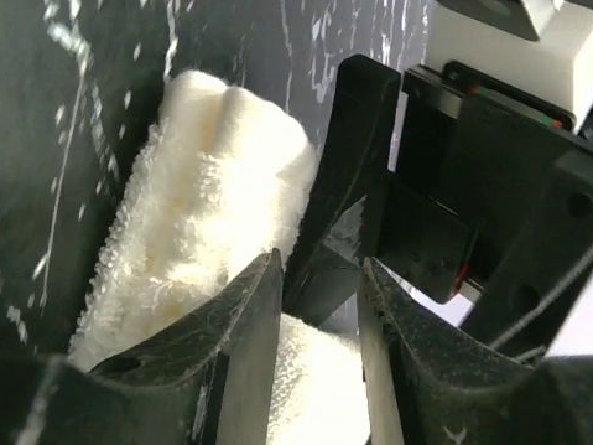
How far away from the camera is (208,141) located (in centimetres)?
13.3

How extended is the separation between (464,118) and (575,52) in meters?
0.038

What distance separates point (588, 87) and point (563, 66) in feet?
0.046

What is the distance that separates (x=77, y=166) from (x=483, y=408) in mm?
91

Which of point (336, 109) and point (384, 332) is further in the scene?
point (336, 109)

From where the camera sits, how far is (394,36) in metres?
0.355

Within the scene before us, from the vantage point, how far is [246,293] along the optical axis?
0.387 feet

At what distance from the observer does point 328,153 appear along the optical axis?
0.187 meters

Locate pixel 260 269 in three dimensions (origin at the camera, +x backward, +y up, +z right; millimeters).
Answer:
(-138, -12, -9)

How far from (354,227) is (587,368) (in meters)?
0.162

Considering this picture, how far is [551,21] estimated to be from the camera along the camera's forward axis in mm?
143

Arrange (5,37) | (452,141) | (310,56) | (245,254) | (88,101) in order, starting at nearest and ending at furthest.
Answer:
(5,37)
(88,101)
(245,254)
(452,141)
(310,56)

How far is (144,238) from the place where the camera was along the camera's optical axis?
0.413ft

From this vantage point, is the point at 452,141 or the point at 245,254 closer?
the point at 245,254

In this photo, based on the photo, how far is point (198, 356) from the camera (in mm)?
84

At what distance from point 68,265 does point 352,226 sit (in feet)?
0.348

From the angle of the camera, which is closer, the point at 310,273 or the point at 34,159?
the point at 34,159

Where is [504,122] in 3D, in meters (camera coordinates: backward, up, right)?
(-0.162, 0.031, 0.065)

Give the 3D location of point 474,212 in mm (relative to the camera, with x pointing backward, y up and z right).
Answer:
(-181, 3, 62)

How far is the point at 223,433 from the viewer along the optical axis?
92 millimetres

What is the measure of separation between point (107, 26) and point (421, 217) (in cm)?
12.8

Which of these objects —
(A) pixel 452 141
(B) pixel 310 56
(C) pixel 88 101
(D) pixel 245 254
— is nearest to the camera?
(C) pixel 88 101

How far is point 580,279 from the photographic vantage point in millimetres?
150
